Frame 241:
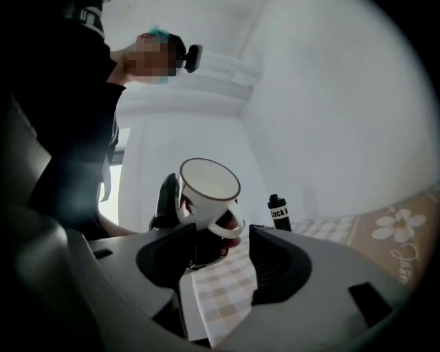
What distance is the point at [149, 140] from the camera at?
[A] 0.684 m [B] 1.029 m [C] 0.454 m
A
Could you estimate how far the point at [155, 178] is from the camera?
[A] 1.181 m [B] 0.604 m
B
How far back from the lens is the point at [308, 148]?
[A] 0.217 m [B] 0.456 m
B
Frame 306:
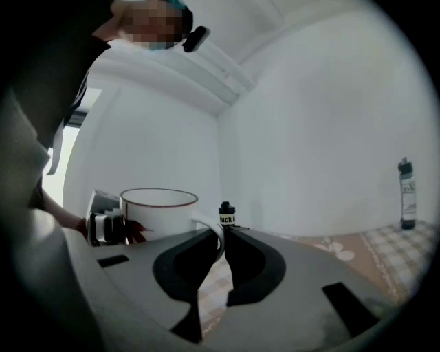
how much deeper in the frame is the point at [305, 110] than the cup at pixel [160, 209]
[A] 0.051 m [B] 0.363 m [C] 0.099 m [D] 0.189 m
B
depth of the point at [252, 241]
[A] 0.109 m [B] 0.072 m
B
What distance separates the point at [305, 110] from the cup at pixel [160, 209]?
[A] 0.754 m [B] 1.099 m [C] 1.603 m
A
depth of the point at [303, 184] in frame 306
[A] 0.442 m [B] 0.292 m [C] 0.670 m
A
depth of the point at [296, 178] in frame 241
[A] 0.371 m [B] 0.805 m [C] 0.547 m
C
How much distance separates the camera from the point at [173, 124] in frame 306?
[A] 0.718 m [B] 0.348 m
A
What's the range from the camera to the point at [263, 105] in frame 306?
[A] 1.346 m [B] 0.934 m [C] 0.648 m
C
